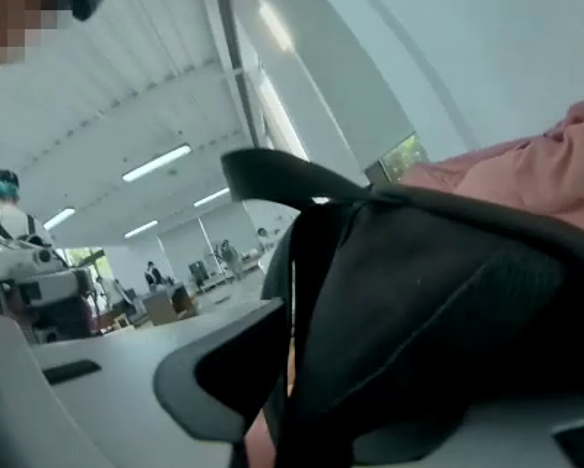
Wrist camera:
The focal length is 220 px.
**please estimate depth for the spot at pixel [148, 201]**
Roughly 391 cm

**Which object has the greater depth, the spot at pixel [403, 141] or the spot at pixel [117, 262]?**
The spot at pixel [117, 262]

**farther from camera: the spot at pixel [419, 98] or the spot at pixel [288, 146]?**
The spot at pixel [288, 146]

